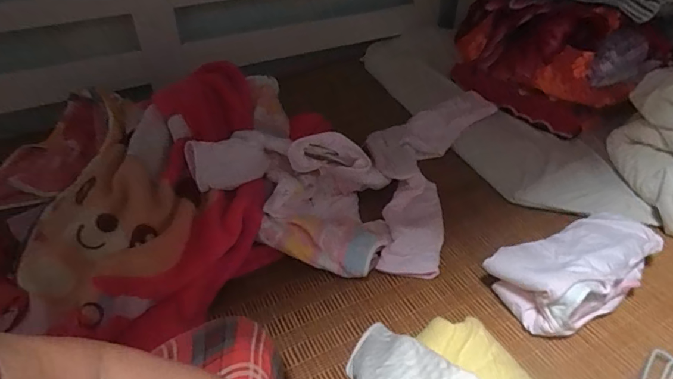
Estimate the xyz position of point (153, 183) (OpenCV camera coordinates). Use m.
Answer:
(-0.292, -0.009, 0.709)

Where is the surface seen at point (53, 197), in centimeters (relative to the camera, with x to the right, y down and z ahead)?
(-54.3, 1.5, 85.1)

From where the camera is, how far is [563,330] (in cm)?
62.3

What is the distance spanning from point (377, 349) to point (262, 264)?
277 millimetres

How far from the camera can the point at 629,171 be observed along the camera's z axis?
84.0 cm

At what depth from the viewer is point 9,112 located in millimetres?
1050

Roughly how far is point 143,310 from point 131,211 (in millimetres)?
151

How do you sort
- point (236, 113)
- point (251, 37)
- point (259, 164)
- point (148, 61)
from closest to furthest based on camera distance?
point (259, 164)
point (236, 113)
point (148, 61)
point (251, 37)

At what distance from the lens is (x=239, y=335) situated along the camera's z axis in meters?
0.491

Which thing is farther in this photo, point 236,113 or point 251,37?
point 251,37

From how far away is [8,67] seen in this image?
1020 mm

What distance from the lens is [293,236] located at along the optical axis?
72.0 centimetres

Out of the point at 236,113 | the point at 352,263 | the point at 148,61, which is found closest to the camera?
the point at 352,263

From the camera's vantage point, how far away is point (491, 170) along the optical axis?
36.39 inches

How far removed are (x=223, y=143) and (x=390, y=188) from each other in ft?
1.053

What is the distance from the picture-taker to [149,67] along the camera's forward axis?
112.2 centimetres

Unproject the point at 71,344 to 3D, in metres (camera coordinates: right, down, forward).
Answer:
(-0.183, 0.107, 0.307)

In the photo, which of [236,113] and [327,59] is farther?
[327,59]

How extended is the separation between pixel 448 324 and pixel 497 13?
815 mm

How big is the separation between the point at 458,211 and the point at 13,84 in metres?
1.005

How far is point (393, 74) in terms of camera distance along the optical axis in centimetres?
142.6

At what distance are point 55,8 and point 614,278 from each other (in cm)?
123.0

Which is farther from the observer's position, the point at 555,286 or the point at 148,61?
the point at 148,61
